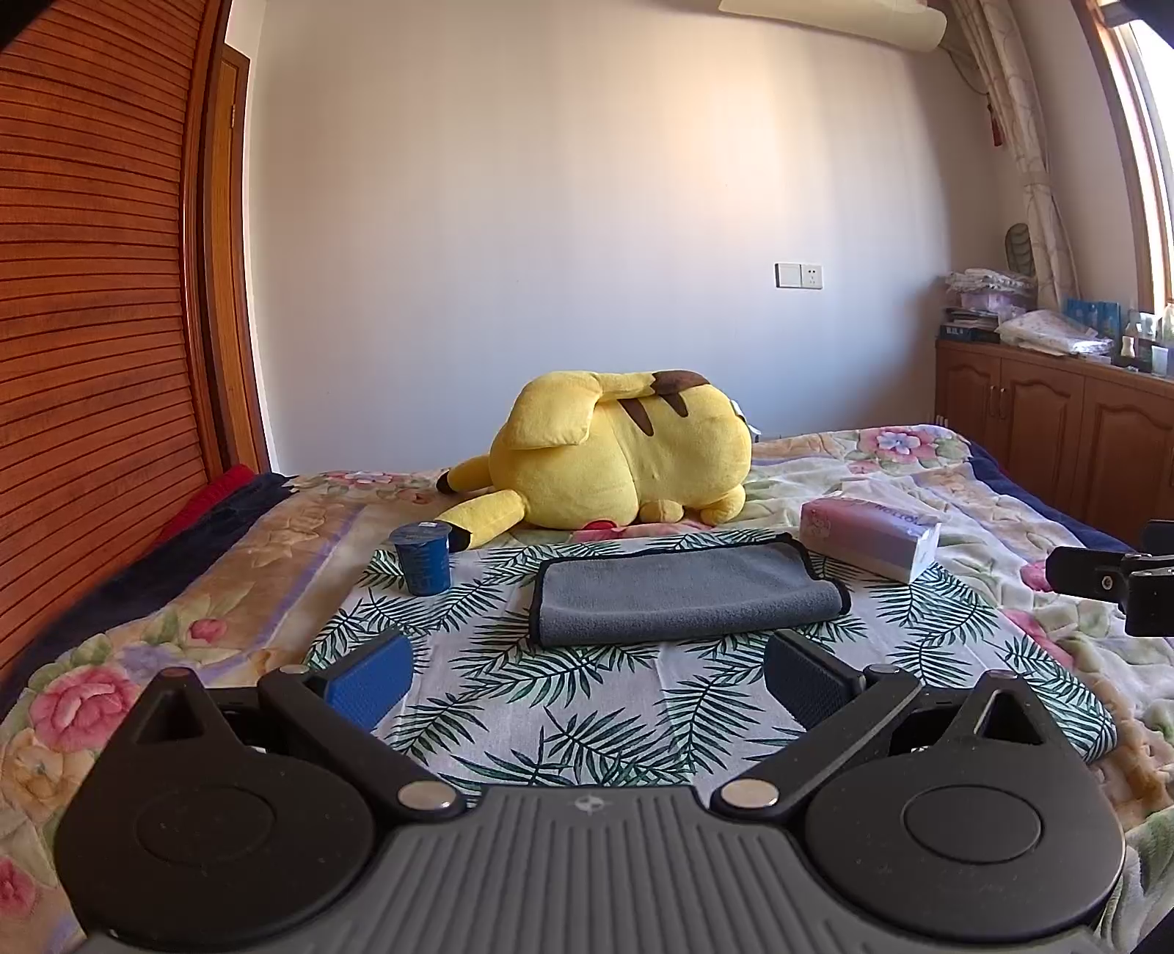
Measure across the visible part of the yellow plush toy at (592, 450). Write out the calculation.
True size ≈ 20.8 cm
Edge pixels: (585, 372), (599, 520)
Size in pixels = sqrt((599 - 585)^2 + (520 - 372)^2) = 149 px
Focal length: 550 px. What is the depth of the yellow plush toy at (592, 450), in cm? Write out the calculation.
Depth = focal length * true size / size in pixels = 550 * 20.8 / 149 = 76.8 cm
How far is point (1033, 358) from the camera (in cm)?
114.4
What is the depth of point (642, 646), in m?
0.447
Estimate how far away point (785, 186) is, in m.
1.496
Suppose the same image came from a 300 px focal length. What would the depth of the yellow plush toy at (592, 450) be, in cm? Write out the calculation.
Depth = focal length * true size / size in pixels = 300 * 20.8 / 149 = 41.9 cm
